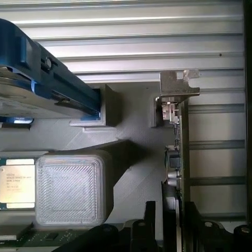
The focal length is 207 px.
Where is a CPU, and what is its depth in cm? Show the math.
Position in the image: (16, 182)
Edge pixels: (16, 158), (16, 209)
Size in pixels = 209 - 158 = 51 px
Physical size ≈ 5.1 cm
Distance = focal length * physical size / size in pixels = 207 * 5.1 / 51 = 20.7 cm
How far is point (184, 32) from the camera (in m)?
0.229
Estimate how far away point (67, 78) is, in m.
0.119
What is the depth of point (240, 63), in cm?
22.7
